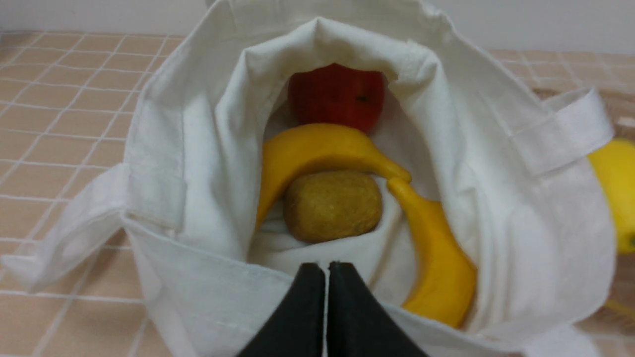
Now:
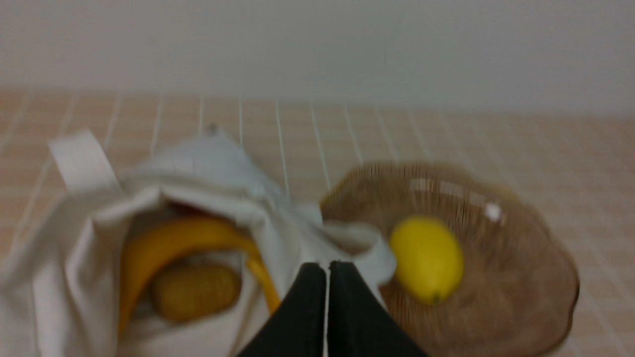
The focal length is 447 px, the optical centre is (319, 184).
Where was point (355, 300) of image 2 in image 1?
on the gripper
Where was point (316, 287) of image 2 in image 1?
on the gripper
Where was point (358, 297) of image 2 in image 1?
on the gripper
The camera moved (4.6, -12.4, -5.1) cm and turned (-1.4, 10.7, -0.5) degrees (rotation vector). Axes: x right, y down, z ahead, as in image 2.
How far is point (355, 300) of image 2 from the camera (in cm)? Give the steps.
Match in image 1: it moves with the camera, so can't triangulate
Depth by eye ≈ 9.3 cm
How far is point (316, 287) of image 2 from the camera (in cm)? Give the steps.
Match in image 1: it moves with the camera, so can't triangulate
Depth by eye ≈ 9.9 cm
